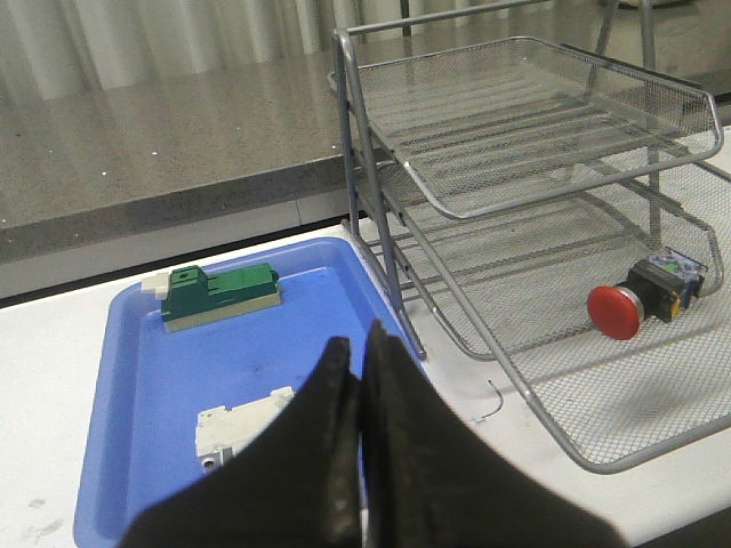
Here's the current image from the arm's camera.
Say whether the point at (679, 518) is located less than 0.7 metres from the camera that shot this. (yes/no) Yes.
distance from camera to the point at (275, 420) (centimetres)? About 8.4 centimetres from the camera.
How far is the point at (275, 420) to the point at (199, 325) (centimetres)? I get 52.5 centimetres.
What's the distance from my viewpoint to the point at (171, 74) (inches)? 47.3 inches.
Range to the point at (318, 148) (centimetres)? Roughly 72.6 centimetres from the viewpoint.
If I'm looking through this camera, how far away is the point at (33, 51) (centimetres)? About 110.7 centimetres from the camera.
